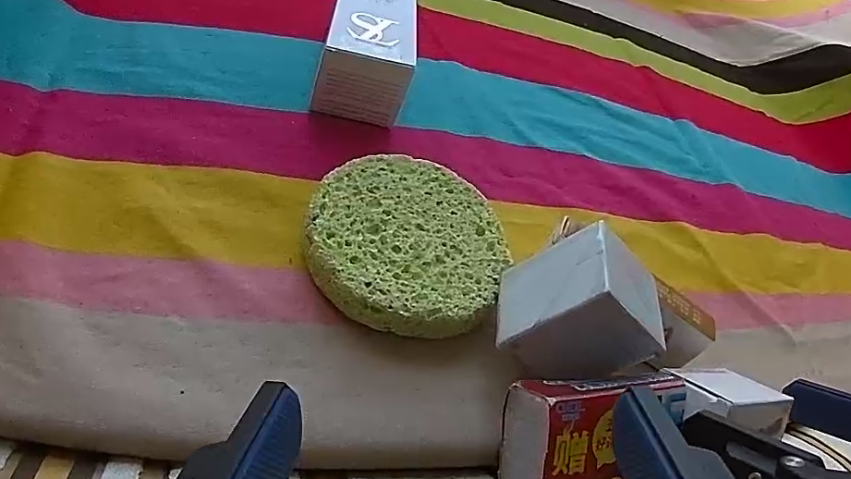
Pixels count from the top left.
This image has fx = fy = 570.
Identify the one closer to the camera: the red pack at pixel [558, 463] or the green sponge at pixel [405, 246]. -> red pack
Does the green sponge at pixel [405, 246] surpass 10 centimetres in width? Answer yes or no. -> no
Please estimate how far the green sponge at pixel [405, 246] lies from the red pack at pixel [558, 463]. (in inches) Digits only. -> 3.6
